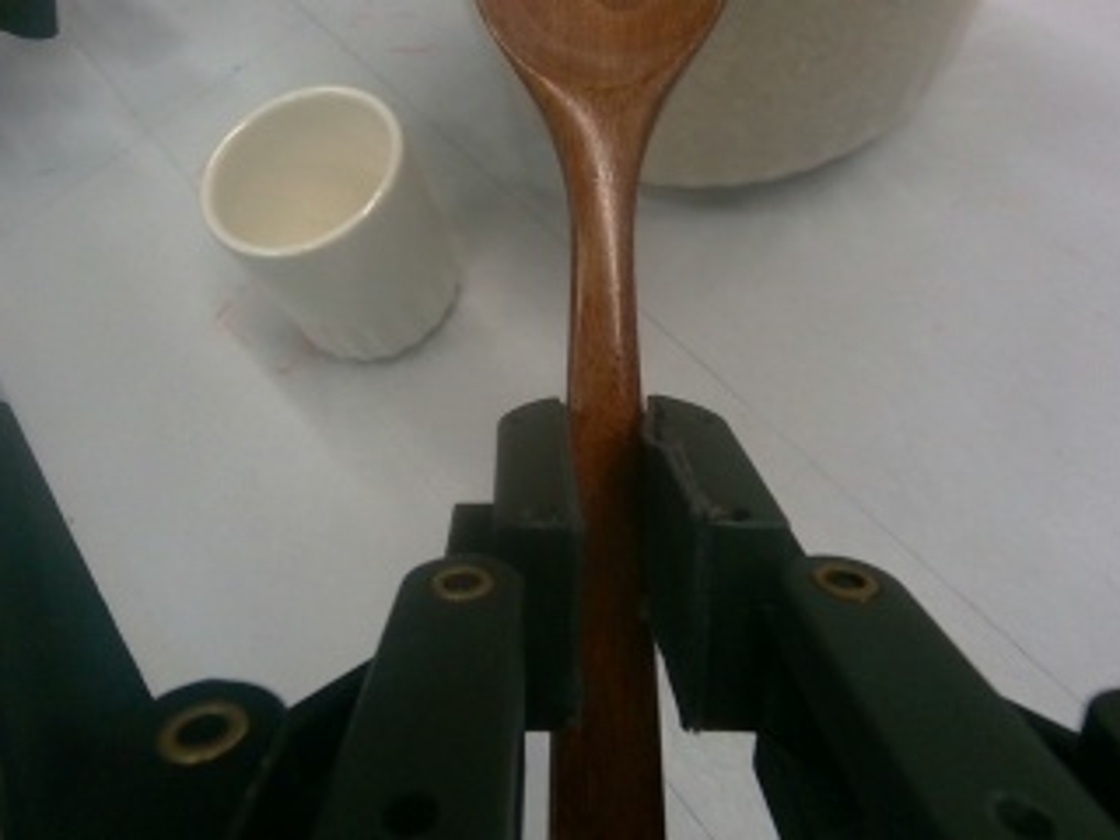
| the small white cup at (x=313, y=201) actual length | 0.09 meters |
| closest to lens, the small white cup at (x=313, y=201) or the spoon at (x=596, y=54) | the spoon |
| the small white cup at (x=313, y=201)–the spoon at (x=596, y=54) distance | 0.18 meters |
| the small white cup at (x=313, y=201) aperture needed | 0.06 meters |
